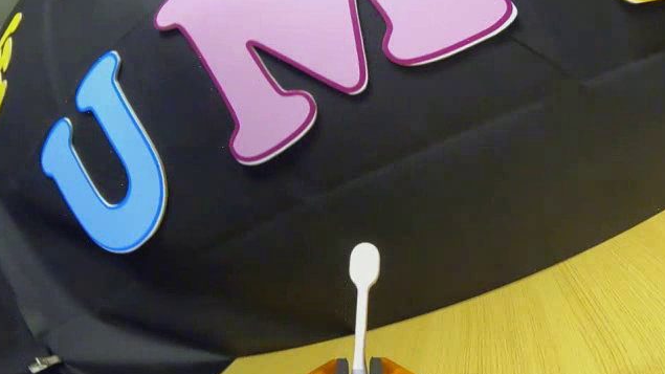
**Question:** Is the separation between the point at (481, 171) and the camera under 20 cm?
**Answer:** nope

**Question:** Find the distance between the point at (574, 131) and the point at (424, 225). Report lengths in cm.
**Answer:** 22.0

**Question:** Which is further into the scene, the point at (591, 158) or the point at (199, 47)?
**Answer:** point at (199, 47)

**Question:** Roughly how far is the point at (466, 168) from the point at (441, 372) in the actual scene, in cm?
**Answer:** 25.6

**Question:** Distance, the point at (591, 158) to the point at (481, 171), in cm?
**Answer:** 14.3

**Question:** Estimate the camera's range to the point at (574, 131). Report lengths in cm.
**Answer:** 30.3

